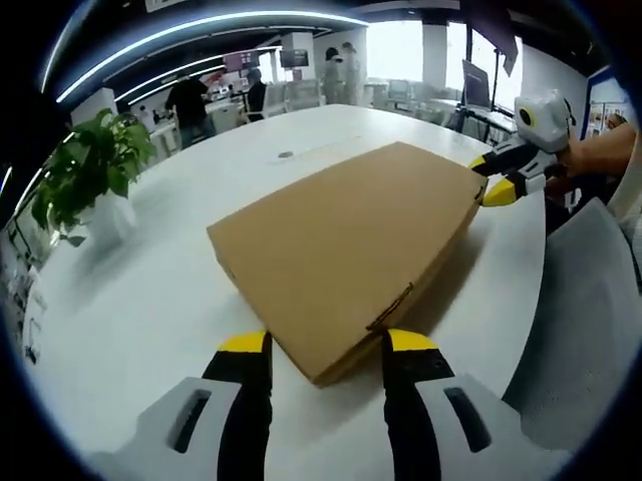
Prompt: Estimate depth: the closed brown cardboard shoe box seen at (341, 241).
A. 3.0 cm
B. 14.4 cm
C. 6.6 cm
Response: B.

Prompt: the depth at the point at (432, 233)?
A. 14.6 cm
B. 8.2 cm
Response: A.

Prompt: Which has more distance from the camera: the point at (423, 272) or the point at (397, 201)?
A. the point at (423, 272)
B. the point at (397, 201)
Response: B.

Prompt: What is the distance between the camera and the point at (323, 100)?
A. 189.9 cm
B. 269.5 cm
Response: B.

Prompt: The point at (433, 201) and the point at (298, 119): which of them is farther from the lens?
A. the point at (433, 201)
B. the point at (298, 119)
Response: B.

Prompt: What distance separates the point at (286, 341) from the camera?
A. 9.8 cm
B. 17.3 cm
Response: A.

